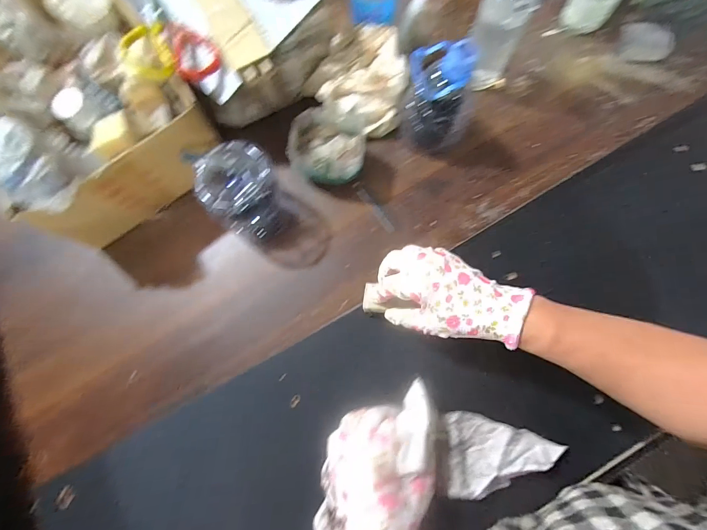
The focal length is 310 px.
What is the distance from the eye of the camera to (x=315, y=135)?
1.513 feet

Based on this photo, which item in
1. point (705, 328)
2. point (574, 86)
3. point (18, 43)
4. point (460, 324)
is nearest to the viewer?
point (460, 324)

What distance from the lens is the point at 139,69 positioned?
397 millimetres

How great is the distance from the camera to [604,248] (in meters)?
0.387

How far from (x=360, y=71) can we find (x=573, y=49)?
1.253 feet

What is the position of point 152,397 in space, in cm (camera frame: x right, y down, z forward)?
(-26.6, 17.6, 41.7)

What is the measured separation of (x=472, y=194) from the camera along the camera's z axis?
0.476 m

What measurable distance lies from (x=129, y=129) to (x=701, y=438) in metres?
0.615

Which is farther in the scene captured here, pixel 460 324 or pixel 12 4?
pixel 12 4

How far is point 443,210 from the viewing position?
473mm

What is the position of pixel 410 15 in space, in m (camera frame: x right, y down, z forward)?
(0.085, -0.377, 0.474)

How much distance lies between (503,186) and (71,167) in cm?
55.9

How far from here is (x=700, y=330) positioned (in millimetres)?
373

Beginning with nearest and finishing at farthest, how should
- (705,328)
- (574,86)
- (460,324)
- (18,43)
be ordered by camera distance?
(460,324)
(705,328)
(18,43)
(574,86)

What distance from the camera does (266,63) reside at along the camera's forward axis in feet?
1.264

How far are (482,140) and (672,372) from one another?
14.57 inches

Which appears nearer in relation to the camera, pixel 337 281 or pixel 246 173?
pixel 246 173

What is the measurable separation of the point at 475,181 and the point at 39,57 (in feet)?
2.141

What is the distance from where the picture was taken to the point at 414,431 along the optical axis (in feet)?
0.936

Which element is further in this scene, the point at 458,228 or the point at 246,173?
the point at 458,228

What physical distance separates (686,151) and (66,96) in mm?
804

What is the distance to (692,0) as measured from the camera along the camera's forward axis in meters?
0.475

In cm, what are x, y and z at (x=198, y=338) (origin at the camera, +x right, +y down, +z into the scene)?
(-21.9, 10.4, 44.4)
